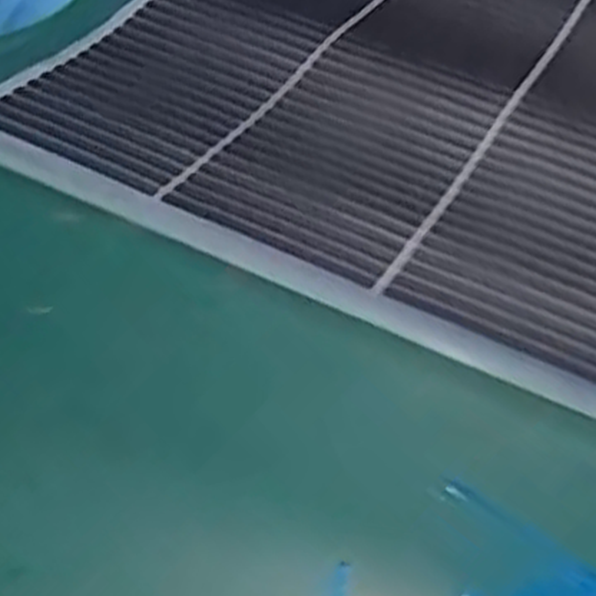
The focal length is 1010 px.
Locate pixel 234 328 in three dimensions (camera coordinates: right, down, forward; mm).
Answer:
(-15, 7, 234)

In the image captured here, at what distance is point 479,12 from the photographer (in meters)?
0.364

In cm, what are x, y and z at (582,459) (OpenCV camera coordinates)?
(6.0, 3.5, 21.8)

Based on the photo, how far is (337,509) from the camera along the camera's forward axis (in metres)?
0.205

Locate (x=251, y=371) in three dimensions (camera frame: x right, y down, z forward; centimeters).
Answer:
(-1.1, 1.7, 22.7)

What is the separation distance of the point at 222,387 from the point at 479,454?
0.187 ft

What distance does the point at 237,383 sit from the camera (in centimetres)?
22.5

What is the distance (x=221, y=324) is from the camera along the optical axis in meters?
0.235

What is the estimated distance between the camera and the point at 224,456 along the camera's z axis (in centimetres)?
21.1

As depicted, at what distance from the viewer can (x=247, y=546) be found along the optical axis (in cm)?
19.4

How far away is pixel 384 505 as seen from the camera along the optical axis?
20.6 centimetres

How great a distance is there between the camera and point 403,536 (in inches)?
7.89

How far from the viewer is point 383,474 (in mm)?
211
